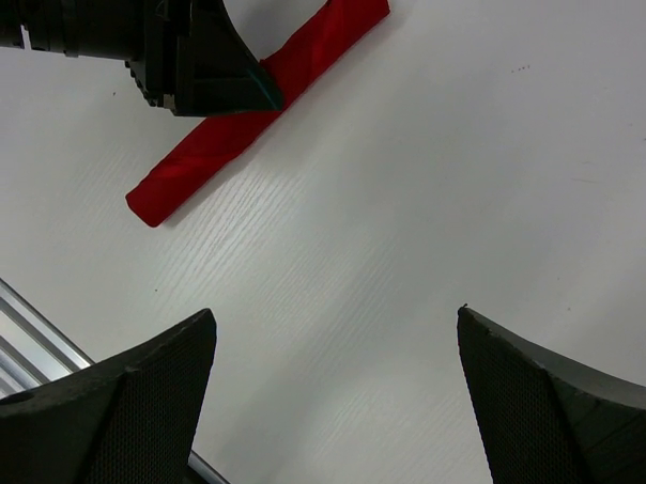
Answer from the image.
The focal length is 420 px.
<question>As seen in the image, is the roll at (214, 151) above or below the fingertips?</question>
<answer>above</answer>
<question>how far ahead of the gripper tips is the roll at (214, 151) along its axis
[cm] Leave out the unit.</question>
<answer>21.4</answer>
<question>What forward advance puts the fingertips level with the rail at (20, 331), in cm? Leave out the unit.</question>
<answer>12.2</answer>
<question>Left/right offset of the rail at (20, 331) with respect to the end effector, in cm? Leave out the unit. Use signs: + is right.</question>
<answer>-30.1</answer>
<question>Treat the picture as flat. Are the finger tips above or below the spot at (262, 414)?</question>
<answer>above</answer>
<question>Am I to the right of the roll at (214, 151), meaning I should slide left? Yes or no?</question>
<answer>yes</answer>
